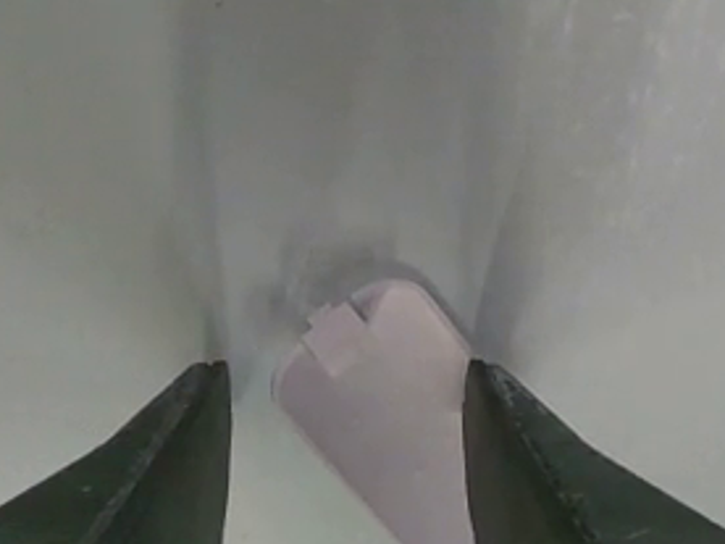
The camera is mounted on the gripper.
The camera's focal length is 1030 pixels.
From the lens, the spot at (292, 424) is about 15.8 cm away.
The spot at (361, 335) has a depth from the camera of 15.2 cm.
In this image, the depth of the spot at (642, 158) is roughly 14.1 cm.
